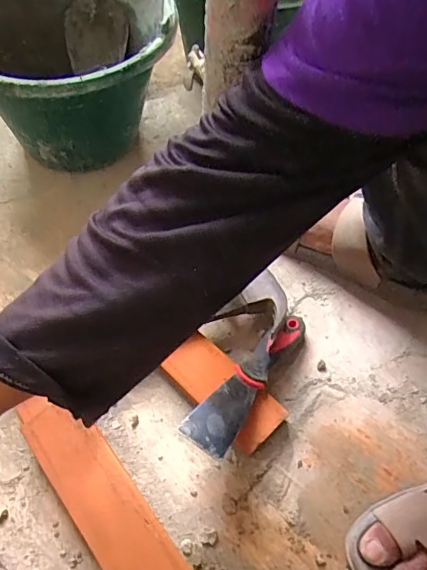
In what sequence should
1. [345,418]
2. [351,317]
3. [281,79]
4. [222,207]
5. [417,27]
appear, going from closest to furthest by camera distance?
1. [417,27]
2. [281,79]
3. [222,207]
4. [345,418]
5. [351,317]

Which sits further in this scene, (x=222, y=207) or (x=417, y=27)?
(x=222, y=207)

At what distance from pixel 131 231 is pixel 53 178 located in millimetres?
393

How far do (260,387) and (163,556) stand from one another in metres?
0.177

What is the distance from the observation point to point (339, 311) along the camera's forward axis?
1.833 feet

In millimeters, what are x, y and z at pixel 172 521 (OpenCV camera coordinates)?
(-38, 220, 417)

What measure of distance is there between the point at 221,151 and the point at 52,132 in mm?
344

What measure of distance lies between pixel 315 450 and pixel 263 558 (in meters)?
0.114

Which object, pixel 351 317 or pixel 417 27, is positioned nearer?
pixel 417 27

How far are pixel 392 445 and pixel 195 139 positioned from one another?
0.372 meters

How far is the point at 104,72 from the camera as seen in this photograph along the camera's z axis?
0.464m

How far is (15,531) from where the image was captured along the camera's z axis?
397 mm

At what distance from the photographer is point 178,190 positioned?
0.268m

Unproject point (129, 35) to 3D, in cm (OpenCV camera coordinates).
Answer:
(-11.7, -33.8, 64.0)

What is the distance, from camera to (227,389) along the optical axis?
0.452 m

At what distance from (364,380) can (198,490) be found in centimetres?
21.6

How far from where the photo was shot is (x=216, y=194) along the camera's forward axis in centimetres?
26.5

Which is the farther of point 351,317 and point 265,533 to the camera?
point 351,317

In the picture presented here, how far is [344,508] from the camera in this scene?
1.446 feet

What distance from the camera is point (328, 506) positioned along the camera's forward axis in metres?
0.442

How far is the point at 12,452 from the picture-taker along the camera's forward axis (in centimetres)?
43.1

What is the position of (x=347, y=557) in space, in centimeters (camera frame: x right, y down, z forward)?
(11.8, 24.1, 40.9)

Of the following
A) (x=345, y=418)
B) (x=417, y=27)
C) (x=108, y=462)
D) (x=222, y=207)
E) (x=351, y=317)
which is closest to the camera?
(x=417, y=27)
